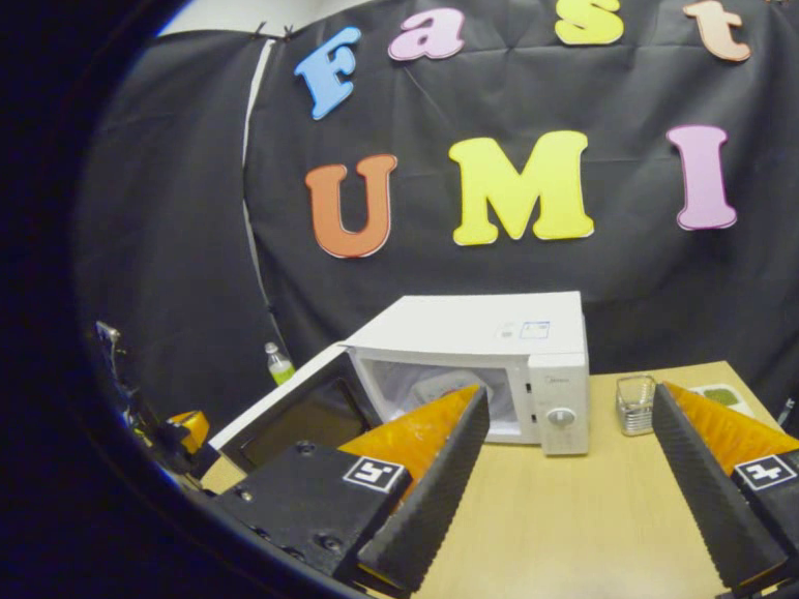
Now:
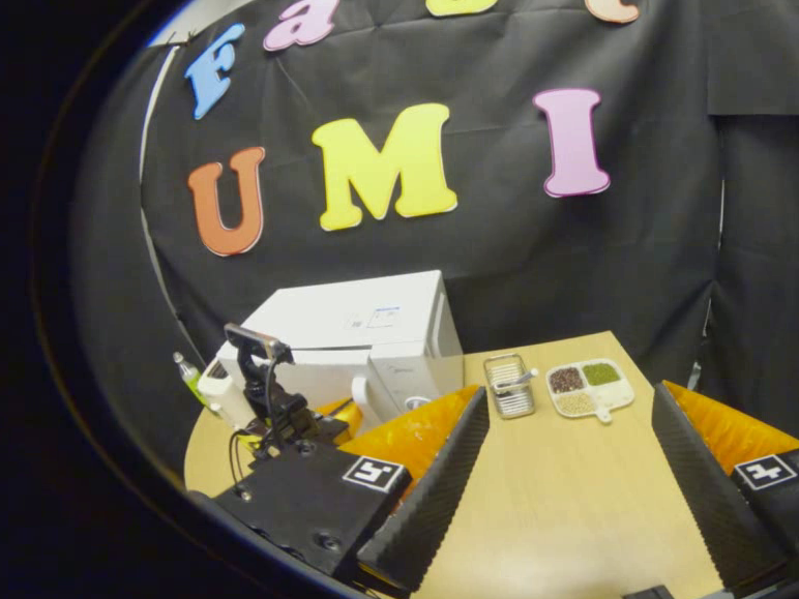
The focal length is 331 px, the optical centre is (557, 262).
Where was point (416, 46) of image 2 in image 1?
[550, 72]
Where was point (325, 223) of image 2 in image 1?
[458, 238]
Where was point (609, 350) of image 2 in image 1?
[725, 377]
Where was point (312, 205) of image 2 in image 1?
[444, 218]
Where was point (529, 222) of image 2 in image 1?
[660, 253]
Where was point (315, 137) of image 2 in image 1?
[452, 152]
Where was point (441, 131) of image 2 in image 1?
[580, 159]
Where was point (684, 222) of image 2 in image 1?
[798, 258]
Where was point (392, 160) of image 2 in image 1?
[532, 183]
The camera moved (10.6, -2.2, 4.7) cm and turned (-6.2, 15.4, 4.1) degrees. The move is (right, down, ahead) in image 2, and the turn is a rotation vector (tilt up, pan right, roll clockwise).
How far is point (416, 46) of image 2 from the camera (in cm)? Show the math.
Same point in image 1: (550, 72)
Lens distortion: too large to triangulate
Depth by eye ≈ 61.3 cm
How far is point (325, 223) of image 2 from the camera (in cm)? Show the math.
Same point in image 1: (458, 238)
Lens distortion: too large to triangulate
Depth by eye ≈ 69.5 cm
